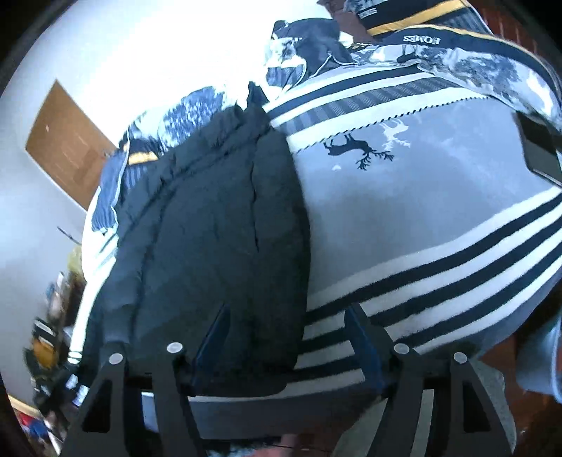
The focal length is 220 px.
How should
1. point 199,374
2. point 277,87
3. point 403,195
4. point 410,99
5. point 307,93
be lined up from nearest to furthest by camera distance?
1. point 199,374
2. point 403,195
3. point 410,99
4. point 307,93
5. point 277,87

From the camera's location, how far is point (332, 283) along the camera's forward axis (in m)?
0.183

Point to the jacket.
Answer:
(210, 245)

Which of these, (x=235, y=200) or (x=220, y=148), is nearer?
(x=235, y=200)

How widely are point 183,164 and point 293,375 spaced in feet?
1.537

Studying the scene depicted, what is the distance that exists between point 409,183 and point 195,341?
0.240 metres

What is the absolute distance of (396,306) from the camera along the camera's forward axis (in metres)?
0.146

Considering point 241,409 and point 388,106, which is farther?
point 388,106

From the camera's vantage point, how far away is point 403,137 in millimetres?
241

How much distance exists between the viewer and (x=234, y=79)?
62.0 cm

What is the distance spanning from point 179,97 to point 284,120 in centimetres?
62.5

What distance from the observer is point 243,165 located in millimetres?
337

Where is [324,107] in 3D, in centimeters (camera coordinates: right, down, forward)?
(9.2, -30.9, 40.1)

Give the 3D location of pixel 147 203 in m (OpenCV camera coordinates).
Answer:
(-0.323, -0.099, 0.430)

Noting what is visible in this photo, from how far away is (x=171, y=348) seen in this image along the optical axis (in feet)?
0.235

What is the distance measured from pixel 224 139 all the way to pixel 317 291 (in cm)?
38.6

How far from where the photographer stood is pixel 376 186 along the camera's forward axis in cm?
21.9

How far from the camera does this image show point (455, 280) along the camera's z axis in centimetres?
13.2

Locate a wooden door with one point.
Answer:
(67, 140)
